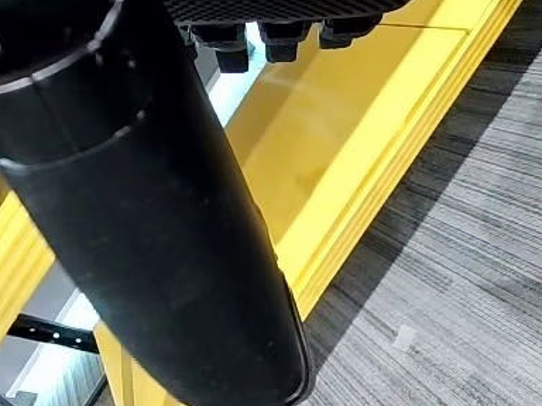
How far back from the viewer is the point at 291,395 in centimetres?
9.3

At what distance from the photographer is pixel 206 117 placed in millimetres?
67

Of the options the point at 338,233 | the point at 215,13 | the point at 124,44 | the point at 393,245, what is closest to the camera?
the point at 124,44

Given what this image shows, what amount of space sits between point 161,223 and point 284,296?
3.4 cm

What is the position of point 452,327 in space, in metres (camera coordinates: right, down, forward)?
(0.270, 0.186, 0.678)

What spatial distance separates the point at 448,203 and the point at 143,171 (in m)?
0.784

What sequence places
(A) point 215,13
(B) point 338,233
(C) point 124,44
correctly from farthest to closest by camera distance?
(B) point 338,233, (A) point 215,13, (C) point 124,44

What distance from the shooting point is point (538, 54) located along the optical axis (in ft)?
2.573

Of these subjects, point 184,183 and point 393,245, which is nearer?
point 184,183

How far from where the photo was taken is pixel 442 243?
747 millimetres

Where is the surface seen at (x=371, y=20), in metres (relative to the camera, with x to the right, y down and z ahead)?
(0.022, -0.041, 0.094)

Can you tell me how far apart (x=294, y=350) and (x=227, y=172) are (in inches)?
1.65

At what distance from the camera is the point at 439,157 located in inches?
32.50

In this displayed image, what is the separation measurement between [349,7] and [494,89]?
0.858 metres

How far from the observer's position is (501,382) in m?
0.609

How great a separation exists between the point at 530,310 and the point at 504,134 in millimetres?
304

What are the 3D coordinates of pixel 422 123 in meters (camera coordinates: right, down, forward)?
(0.207, -0.111, 0.598)

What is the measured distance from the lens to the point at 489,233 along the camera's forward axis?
0.705 m

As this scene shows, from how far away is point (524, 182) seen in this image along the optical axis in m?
0.705

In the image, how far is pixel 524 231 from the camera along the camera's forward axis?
67.2cm

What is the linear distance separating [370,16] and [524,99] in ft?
2.659

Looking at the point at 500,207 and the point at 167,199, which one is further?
the point at 500,207

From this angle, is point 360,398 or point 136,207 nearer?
point 136,207
